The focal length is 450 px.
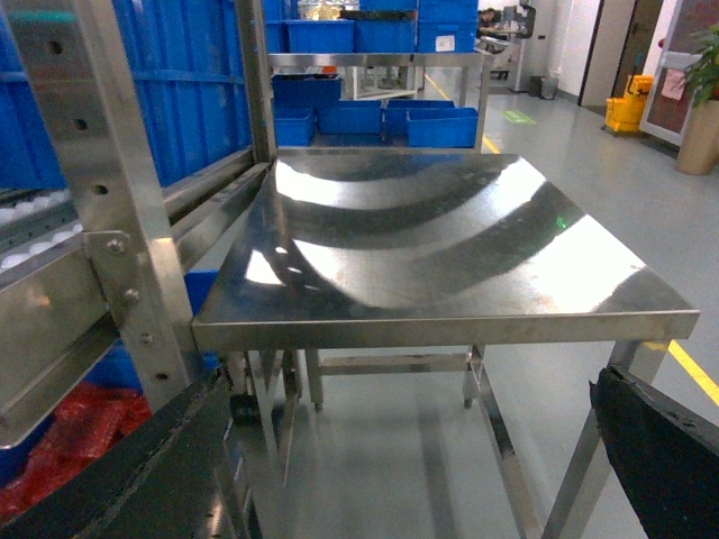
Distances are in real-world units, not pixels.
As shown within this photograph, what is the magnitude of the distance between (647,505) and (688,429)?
0.02 m

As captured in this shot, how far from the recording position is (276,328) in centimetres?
47.5

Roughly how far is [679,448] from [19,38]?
403mm

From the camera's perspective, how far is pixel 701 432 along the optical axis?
7.9 centimetres

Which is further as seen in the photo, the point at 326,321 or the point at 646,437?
the point at 326,321

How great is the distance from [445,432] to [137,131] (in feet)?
3.94

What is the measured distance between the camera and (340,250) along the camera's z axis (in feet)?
2.03

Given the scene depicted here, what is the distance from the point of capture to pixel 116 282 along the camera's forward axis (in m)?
0.40

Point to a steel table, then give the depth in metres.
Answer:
(438, 241), 0.641 metres

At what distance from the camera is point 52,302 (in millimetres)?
337

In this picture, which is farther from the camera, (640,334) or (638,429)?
(640,334)

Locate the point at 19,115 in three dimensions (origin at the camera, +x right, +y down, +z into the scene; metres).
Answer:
(-0.532, -0.252, 0.684)

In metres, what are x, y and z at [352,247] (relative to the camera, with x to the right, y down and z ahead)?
(-0.023, -0.045, 0.629)

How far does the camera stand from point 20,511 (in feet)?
2.28

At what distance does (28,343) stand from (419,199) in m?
0.60

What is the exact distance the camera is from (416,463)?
1242 millimetres

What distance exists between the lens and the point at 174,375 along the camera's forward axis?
0.46 meters

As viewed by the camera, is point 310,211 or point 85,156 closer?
point 85,156
